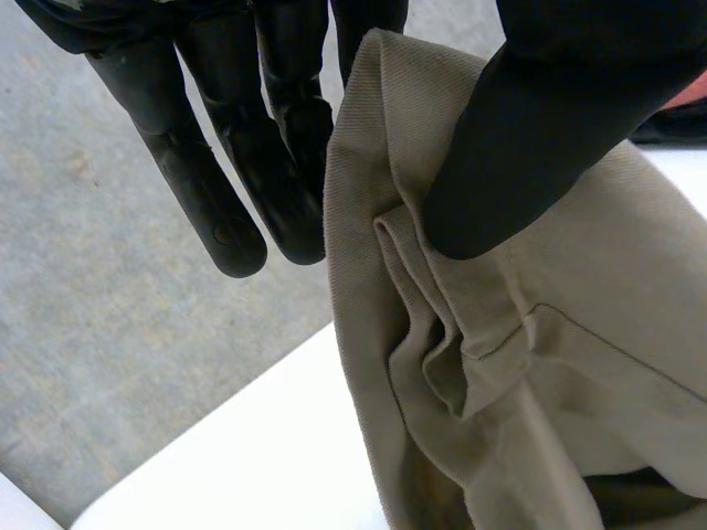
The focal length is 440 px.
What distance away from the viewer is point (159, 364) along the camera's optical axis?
656mm

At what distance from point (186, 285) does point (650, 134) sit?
740mm

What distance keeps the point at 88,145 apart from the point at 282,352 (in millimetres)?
418

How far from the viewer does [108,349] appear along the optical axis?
2.056ft

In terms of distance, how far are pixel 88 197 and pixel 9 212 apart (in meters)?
0.094

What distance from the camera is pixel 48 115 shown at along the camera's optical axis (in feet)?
1.865

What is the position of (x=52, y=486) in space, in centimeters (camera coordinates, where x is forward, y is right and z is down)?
(61.8, -43.4, 31.3)

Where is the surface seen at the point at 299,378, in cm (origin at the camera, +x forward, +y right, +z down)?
(63.1, -8.0, 15.9)

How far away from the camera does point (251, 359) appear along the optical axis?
2.328 ft

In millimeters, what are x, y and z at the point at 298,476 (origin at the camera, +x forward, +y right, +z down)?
(438, -57, 211)

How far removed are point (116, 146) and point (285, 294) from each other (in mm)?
328

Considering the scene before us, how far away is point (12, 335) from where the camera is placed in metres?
0.580

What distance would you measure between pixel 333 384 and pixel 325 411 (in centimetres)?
4.9

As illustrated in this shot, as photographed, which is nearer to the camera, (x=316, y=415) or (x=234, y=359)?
(x=316, y=415)

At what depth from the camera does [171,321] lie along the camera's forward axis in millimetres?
656

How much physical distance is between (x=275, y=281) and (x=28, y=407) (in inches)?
15.14

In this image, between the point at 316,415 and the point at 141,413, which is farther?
the point at 141,413

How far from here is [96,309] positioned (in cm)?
61.5

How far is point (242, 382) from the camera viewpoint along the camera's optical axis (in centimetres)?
70.7

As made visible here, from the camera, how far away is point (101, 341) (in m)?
0.621

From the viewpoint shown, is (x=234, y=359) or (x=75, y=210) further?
(x=234, y=359)
